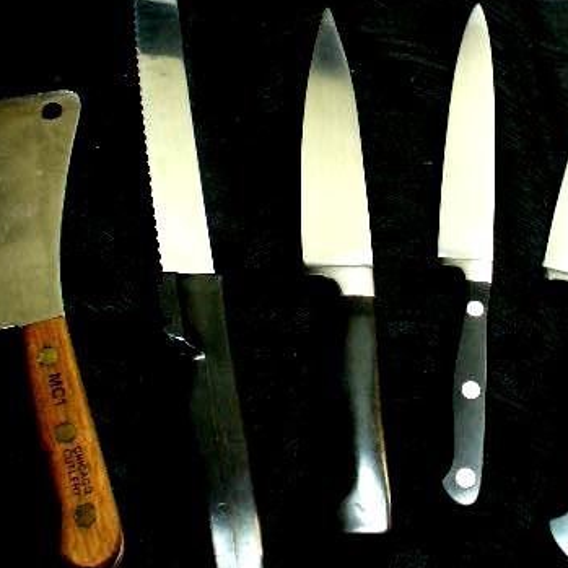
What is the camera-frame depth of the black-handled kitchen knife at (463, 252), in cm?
51.3
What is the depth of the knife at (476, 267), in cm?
51.3
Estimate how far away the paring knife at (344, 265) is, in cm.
50.4
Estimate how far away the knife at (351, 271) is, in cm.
50.4
